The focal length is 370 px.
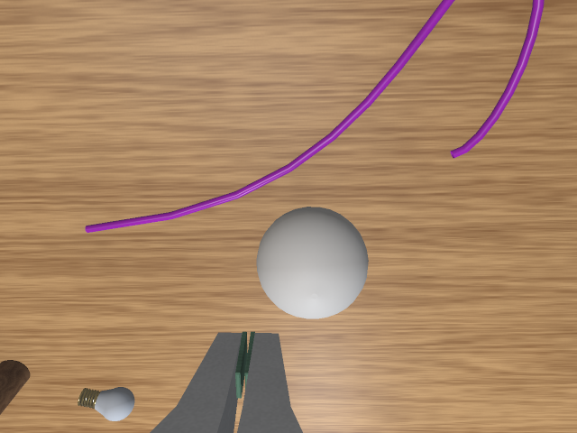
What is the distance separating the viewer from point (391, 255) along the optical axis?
22.2 centimetres

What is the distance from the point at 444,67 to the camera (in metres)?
0.177

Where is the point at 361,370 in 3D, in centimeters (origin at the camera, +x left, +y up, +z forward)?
(-5.2, -10.8, 26.2)

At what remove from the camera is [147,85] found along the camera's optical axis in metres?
0.183

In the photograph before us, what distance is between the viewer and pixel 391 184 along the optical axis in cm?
20.2

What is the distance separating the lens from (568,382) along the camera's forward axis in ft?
0.862

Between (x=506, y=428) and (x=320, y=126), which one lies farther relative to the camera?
(x=506, y=428)

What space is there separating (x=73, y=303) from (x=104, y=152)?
108 mm

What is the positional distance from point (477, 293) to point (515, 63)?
133mm

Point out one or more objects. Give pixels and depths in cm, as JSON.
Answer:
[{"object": "ball", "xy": [312, 262], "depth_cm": 16.3}, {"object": "bulb", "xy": [108, 402], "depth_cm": 25.6}]

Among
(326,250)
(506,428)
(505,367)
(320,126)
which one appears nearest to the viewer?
(326,250)

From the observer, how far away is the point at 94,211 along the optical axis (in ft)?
0.698

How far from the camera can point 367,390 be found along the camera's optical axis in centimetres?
27.0

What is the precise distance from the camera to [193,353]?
0.258m

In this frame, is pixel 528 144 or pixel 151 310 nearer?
pixel 528 144

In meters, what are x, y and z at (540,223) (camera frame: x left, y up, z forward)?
(-0.143, -0.004, 0.211)

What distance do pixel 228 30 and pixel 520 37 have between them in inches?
5.29

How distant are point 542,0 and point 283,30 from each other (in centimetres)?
11.3
